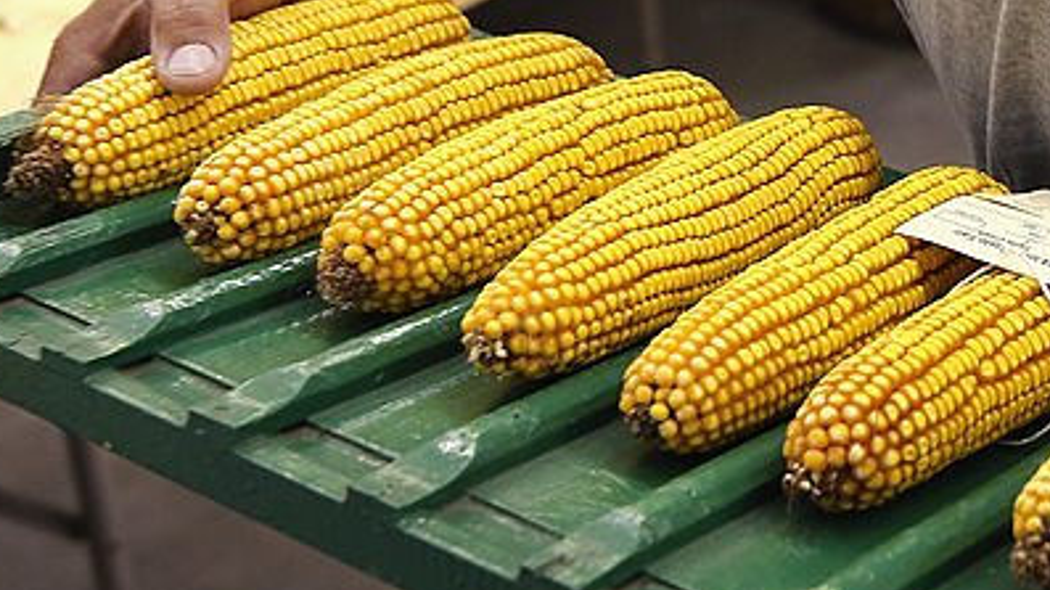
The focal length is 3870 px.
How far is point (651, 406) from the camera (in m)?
1.36
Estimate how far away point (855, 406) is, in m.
1.34
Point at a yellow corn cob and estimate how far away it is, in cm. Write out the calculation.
Position in the image: (255, 88)
Edges: (6, 186), (448, 1)
Apparent span = √((448 - 6)² + (186 - 1)²) = 479 px
Actual span ≈ 18.9 cm
Distance from the camera = focal length × actual span / apparent span = 3870 × 18.9 / 479 = 152.7 cm
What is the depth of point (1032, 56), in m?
1.52
